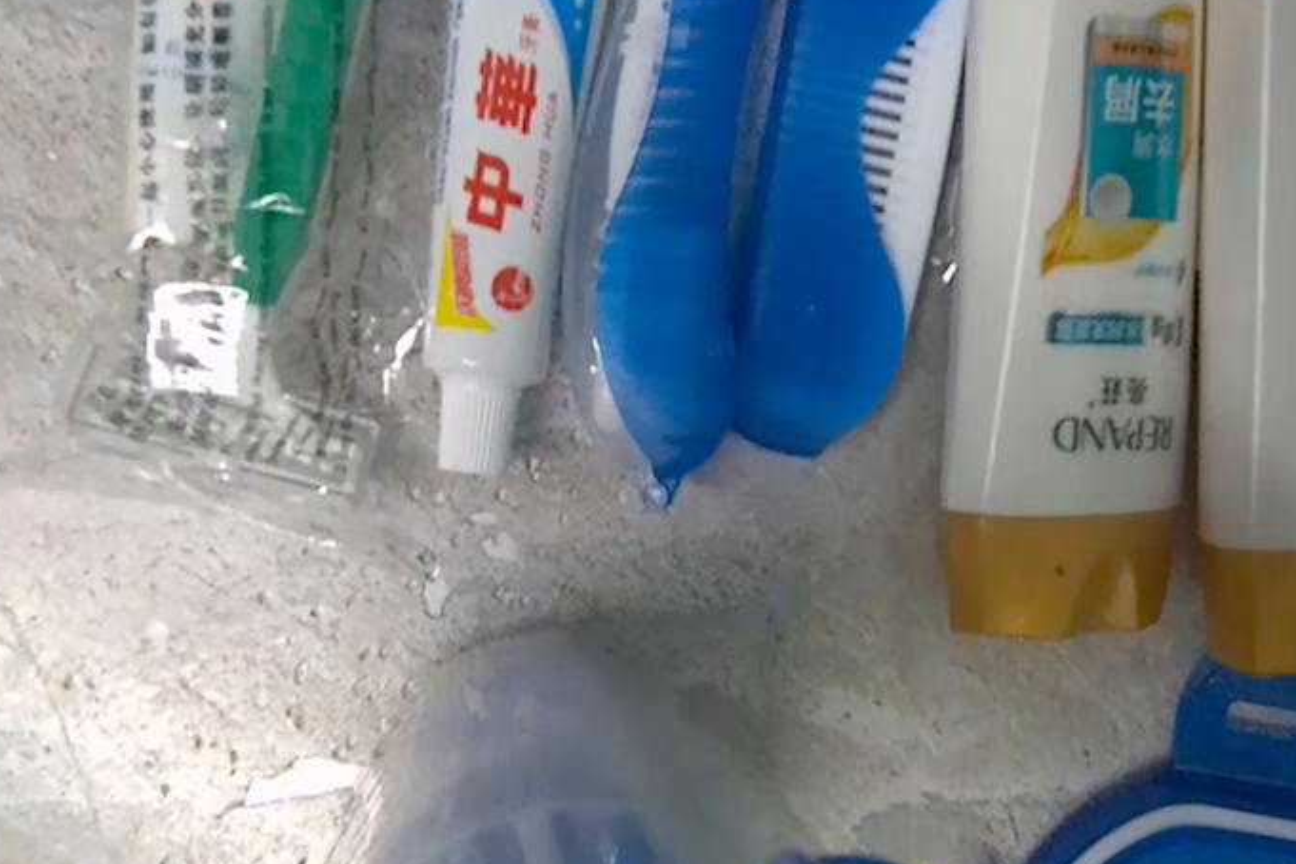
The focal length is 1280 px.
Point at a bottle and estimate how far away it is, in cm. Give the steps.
Pixel: (1076, 137)
Endpoints: (956, 196), (1189, 206)
Size in the image = sqrt((1189 - 956)**2 + (206 - 196)**2) = 233 px
Real size ~ 3.7 cm
Depth = focal length * real size / size in the image = 1280 * 3.7 / 233 = 20.3 cm
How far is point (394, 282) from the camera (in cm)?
20.5
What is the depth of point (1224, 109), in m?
0.194
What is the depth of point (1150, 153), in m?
0.196
